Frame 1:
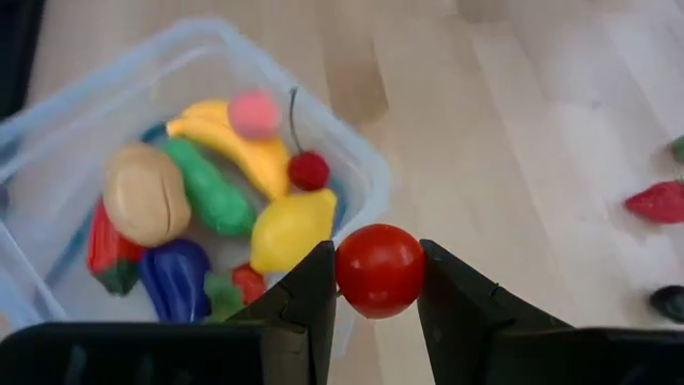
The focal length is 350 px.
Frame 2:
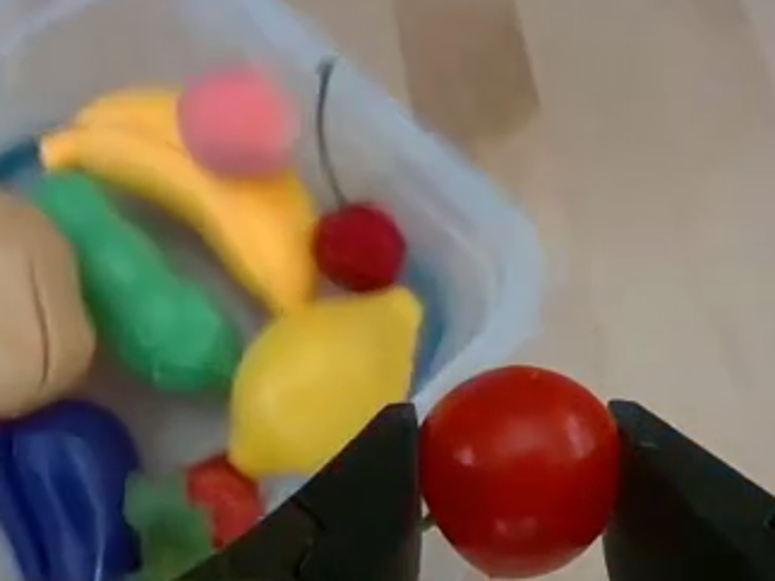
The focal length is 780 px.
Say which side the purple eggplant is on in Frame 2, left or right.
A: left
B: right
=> A
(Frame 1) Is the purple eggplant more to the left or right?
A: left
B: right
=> A
